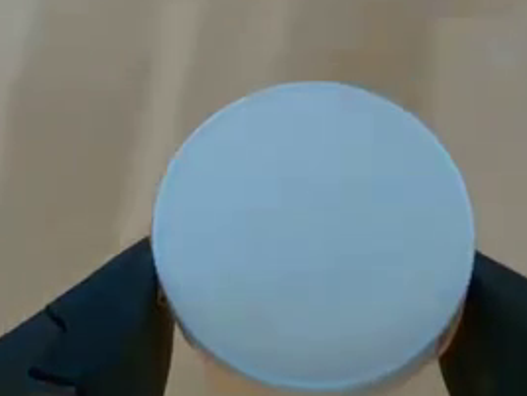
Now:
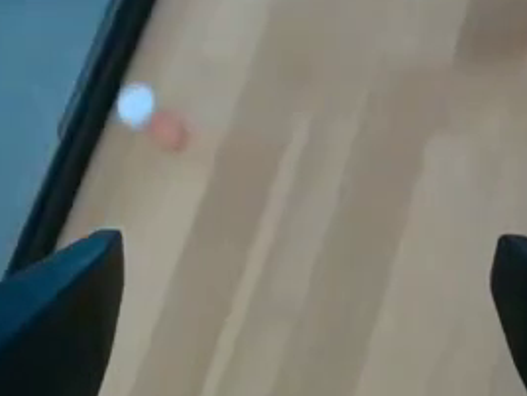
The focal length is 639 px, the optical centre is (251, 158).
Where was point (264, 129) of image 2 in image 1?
[104, 32]
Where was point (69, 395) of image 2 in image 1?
on the gripper
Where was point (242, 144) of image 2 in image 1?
[62, 68]
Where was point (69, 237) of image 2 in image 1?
out of view
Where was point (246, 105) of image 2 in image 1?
out of view
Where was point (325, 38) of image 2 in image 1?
out of view
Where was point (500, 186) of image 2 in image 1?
out of view
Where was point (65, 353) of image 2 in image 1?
on the gripper
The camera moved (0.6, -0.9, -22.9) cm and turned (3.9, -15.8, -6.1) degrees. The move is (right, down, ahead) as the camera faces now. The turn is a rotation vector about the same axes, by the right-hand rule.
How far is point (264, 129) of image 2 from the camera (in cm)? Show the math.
Same point in image 1: (104, 32)
Lens distortion: small
With the camera's turn undone = (104, 32) rotated by (-3.9, 15.8, 6.1) degrees = (295, 74)
Disparity in y = 74 - 129 = -55 px
Pixels from centre = 74 - 158 = -84 px
Depth = (focal length * move down - pixels from centre * move ahead) / disparity = (639 * (-0.9) - (-84) * (-22.9)) / (-55) = (-575.1 - 1923.6) / (-55) = -2498.7 / (-55) = 45.4 cm
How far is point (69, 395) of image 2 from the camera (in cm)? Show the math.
Same point in image 1: it moves with the camera, so can't triangulate
Estimated depth ~ 8.5 cm
